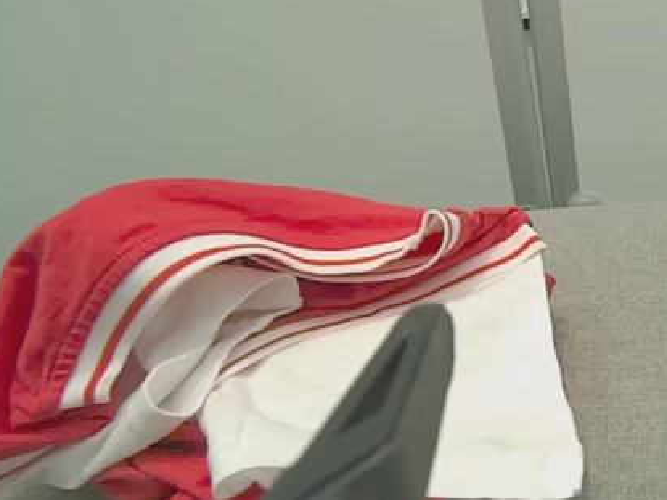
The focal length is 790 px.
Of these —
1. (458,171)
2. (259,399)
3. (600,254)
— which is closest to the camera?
(259,399)

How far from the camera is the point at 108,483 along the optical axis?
318 millimetres

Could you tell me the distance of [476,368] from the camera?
29.8 centimetres

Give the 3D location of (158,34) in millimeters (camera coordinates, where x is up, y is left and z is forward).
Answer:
(219, 170, 893)

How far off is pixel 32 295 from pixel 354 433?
0.838 feet

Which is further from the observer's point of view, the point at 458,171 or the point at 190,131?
the point at 190,131

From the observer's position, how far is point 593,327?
35.7cm

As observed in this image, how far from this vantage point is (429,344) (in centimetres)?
9.8

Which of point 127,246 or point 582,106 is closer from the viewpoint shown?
point 127,246

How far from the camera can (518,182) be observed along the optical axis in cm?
84.1

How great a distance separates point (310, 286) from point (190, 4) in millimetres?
619

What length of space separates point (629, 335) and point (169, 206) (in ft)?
0.65

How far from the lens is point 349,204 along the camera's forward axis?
350 mm

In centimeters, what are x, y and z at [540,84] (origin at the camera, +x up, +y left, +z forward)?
(17.2, -20.8, 79.9)

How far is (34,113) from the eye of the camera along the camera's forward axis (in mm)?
982

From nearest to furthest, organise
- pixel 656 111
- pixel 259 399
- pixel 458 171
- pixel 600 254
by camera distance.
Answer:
pixel 259 399
pixel 600 254
pixel 656 111
pixel 458 171

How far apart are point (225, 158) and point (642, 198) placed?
0.46 m

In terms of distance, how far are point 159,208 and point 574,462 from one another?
0.18 m

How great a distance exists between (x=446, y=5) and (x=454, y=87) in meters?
0.08

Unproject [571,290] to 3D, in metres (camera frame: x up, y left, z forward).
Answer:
(-0.021, -0.119, 0.394)

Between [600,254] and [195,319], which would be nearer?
[195,319]

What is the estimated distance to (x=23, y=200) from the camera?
1.04 m

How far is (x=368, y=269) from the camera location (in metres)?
0.31
